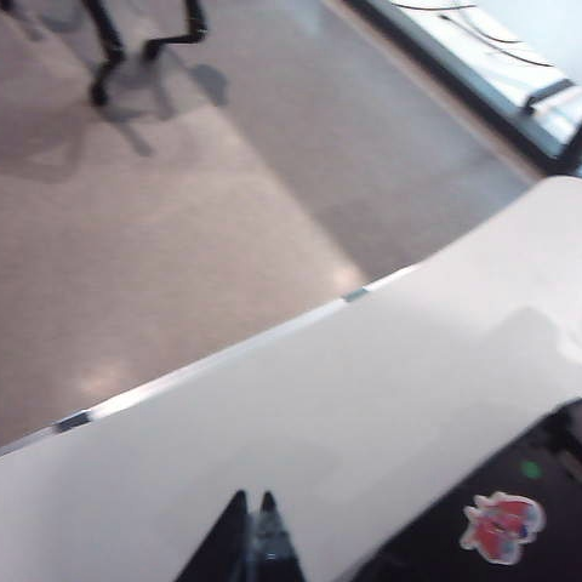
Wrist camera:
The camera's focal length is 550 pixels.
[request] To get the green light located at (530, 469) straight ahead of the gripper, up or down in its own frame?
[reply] down
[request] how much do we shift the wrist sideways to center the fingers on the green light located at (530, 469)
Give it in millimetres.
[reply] right: 136 millimetres
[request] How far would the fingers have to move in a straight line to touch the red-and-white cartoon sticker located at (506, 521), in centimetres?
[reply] 25 centimetres
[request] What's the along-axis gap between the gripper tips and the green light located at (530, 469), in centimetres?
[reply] 16 centimetres
